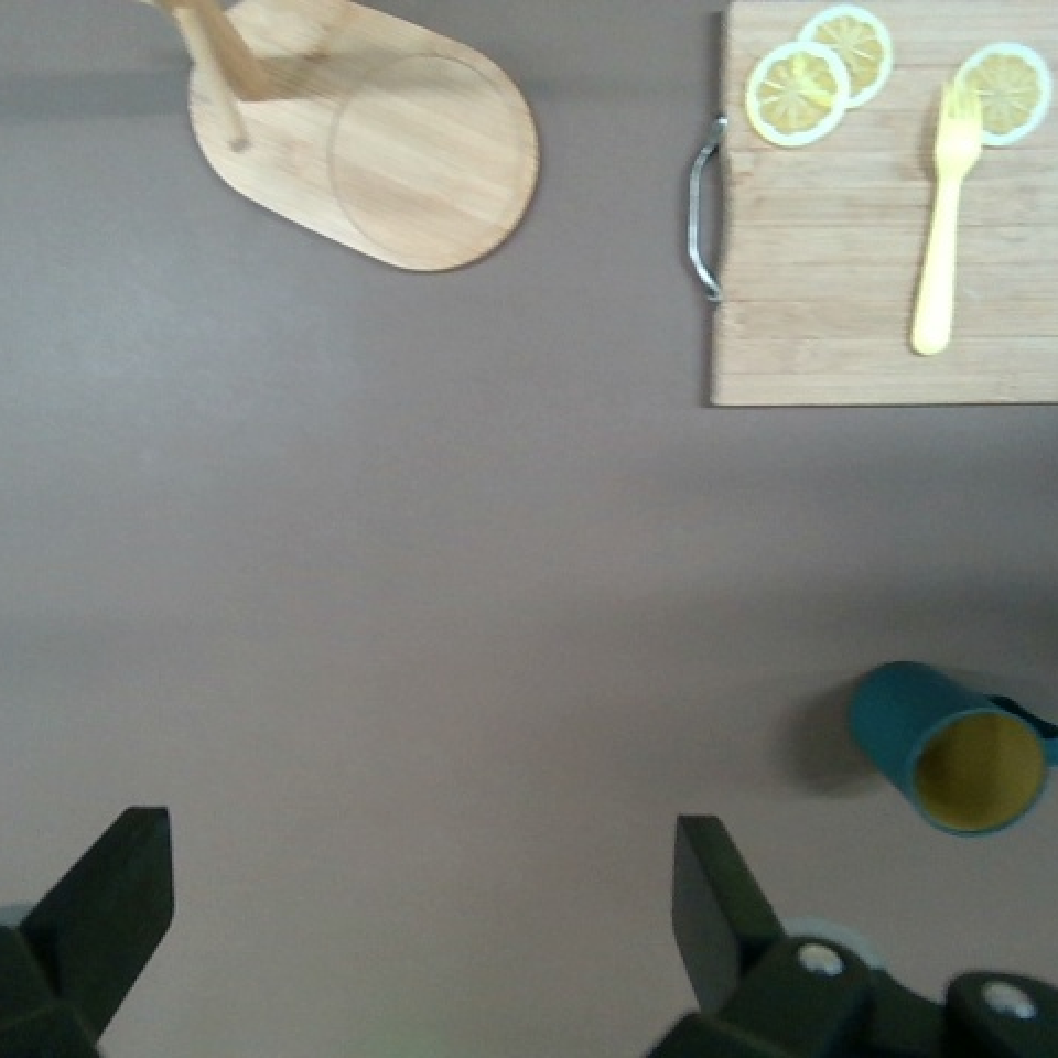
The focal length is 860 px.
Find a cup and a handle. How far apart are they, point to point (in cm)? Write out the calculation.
Cup: pixel (973, 759), depth ≈ 55.5 cm
Handle: pixel (940, 265), depth ≈ 52.2 cm
Gap in the image plane ≈ 31.5 cm
Depth gap = 55.5 − 52.2 = 3.3 cm
Straight-line distance = √(gap in the image plane² + depth gap²) = √(31.5² + 3.3²) = 31.7 cm
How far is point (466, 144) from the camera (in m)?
0.523
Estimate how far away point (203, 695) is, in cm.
59.5
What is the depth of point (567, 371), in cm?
55.6
